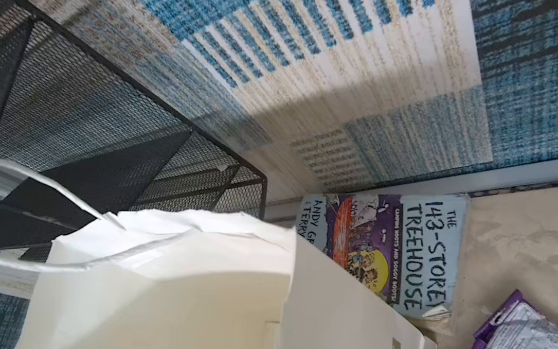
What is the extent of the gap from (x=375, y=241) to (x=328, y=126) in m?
0.126

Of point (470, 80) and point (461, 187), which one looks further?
point (461, 187)

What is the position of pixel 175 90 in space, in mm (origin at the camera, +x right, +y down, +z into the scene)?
(-105, -76, 371)

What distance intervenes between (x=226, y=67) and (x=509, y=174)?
30.5 cm

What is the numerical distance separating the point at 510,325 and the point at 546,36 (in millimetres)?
208

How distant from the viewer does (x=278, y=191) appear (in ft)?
1.631

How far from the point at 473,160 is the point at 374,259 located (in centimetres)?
15.0

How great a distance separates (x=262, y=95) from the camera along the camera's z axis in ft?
1.166

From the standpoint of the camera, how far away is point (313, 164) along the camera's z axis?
0.433m

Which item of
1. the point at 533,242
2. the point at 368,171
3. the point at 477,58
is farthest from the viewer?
the point at 368,171

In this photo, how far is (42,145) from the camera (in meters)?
0.502

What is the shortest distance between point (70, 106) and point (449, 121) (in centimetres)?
41.1

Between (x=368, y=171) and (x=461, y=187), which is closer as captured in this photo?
(x=461, y=187)

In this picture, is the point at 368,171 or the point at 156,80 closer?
the point at 156,80

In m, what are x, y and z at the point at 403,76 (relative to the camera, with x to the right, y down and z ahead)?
(0.107, -0.077, 0.308)

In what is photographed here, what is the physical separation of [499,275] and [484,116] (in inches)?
5.50

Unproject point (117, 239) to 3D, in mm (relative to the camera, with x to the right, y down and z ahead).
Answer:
(-100, 38, 216)

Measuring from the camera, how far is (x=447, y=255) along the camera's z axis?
316 mm

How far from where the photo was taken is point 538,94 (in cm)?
29.8

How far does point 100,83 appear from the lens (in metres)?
0.374

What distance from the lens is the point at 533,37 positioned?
259 mm

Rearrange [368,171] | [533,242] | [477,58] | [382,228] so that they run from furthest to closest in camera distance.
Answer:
[368,171] > [382,228] > [533,242] > [477,58]

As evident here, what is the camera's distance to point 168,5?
29.0 centimetres
